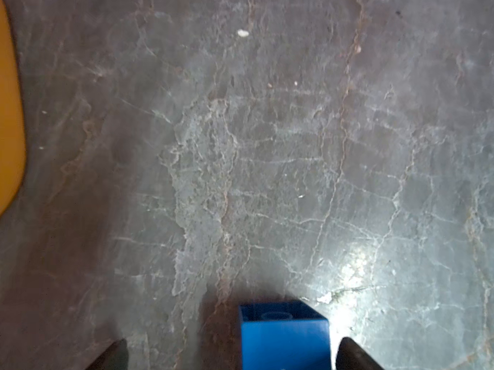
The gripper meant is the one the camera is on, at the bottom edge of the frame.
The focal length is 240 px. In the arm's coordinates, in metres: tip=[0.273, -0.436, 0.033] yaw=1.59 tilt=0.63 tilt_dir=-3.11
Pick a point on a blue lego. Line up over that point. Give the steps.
Blue lego: pixel (286, 348)
Where the gripper would land: (230, 337)
Error right in the image ≈ 0.019 m
Error up in the image ≈ 0.007 m (measured in the arm's xy plane; from this camera angle, the point appears below the landing spot)
Image right, in the arm's axes = (cos(yaw), sin(yaw)) = (cos(1.59), sin(1.59)) = (-0.019, 1.000)
Image up, in the arm's axes = (-sin(yaw), cos(yaw)) = (-1.000, -0.019)
Move = error right * image right + error up * image up = 0.019 * (-0.019, 1.000) + 0.007 * (-1.000, -0.019) = (-0.007, 0.019) m
Target = tip + move = (0.273, -0.436) + (-0.007, 0.019) = (0.266, -0.417) m
Length of the move = sqrt((-0.007)^2 + 0.019^2) = 0.02025 m
Lined up before moving (within 0.02 m)? 0.02025 >= 0.02, so no
